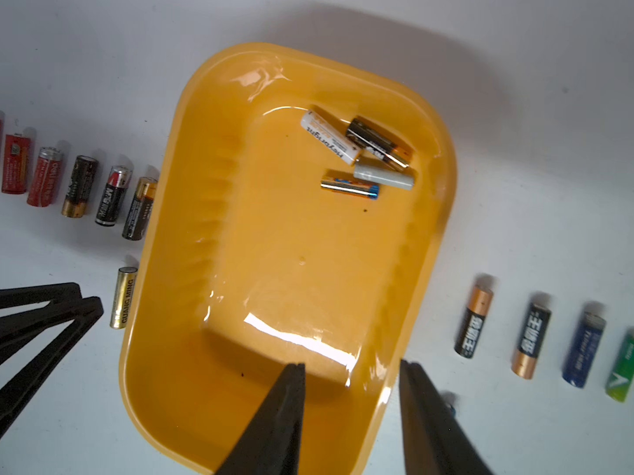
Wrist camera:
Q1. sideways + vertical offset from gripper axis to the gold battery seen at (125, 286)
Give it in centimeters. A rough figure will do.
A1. 18 cm to the left and 7 cm down

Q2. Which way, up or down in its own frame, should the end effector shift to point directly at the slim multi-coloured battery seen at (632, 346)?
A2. down

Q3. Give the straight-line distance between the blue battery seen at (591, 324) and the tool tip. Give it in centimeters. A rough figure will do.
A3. 20 cm

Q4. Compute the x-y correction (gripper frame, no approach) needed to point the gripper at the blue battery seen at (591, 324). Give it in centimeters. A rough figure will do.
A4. 16 cm to the right and 7 cm down

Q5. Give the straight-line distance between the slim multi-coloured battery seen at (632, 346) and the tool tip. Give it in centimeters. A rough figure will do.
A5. 22 cm

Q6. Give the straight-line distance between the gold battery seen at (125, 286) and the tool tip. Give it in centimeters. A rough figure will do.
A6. 23 cm

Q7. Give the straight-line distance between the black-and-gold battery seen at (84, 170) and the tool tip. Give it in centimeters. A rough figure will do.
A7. 27 cm

